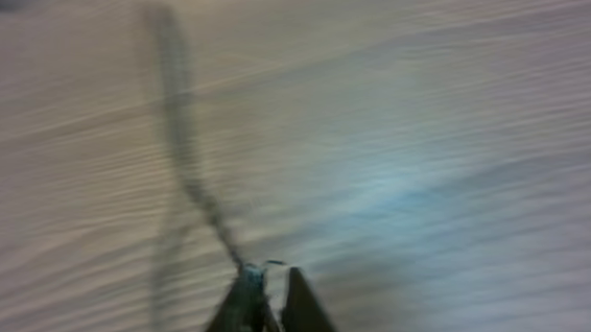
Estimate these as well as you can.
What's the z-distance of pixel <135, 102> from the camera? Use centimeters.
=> Approx. 26.4 centimeters
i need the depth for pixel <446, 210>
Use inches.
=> Approx. 7.7 inches
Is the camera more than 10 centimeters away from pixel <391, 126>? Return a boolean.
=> True
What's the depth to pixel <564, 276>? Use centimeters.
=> Approx. 17.6 centimeters
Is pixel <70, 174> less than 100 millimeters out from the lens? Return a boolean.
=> False
